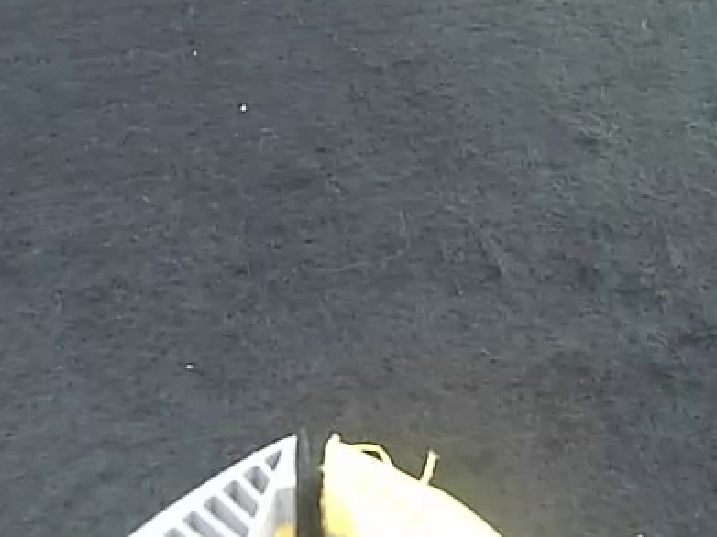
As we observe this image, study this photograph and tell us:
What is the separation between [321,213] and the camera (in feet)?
0.63

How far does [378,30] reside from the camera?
0.22 metres

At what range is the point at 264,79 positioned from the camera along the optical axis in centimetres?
20.8

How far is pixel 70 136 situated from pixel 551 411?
0.410 ft

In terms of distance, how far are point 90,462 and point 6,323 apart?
0.114 feet

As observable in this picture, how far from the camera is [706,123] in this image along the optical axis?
0.22 metres

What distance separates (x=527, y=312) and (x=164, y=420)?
8.3 centimetres

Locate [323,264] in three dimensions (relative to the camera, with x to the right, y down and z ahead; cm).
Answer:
(-0.8, -0.1, 18.7)

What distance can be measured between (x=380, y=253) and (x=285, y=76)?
54 millimetres

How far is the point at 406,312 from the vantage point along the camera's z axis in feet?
0.61

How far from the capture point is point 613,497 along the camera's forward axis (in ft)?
0.57

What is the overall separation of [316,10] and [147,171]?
2.60 inches

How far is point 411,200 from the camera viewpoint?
198 mm

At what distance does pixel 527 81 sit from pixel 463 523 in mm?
145

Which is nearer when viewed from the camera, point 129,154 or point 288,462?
point 288,462

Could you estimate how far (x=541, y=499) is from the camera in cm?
17.0

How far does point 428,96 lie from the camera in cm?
21.3

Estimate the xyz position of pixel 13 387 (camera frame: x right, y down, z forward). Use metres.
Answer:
(-0.068, 0.024, 0.165)

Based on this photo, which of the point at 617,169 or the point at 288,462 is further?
the point at 617,169

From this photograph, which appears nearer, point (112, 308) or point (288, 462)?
point (288, 462)

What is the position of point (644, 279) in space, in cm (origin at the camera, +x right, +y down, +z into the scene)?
(6.7, 0.3, 19.7)
